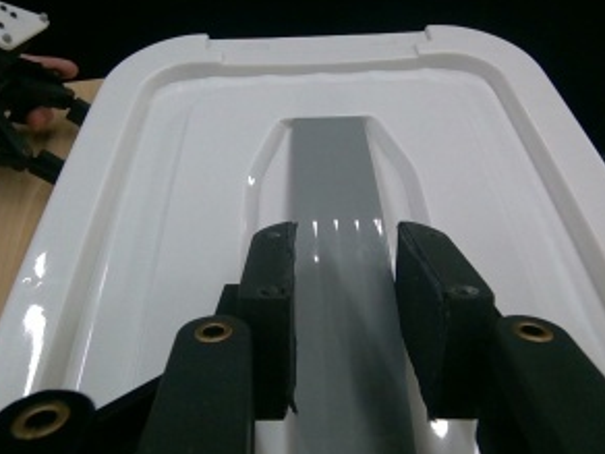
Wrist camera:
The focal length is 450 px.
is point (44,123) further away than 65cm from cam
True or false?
False
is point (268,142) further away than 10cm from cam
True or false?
True
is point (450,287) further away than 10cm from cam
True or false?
False
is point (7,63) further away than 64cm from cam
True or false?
False
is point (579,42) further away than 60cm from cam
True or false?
True
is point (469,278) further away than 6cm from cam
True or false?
True
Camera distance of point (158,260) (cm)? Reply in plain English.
Approximately 16.2cm.
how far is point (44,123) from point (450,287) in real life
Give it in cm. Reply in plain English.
roughly 42.3cm
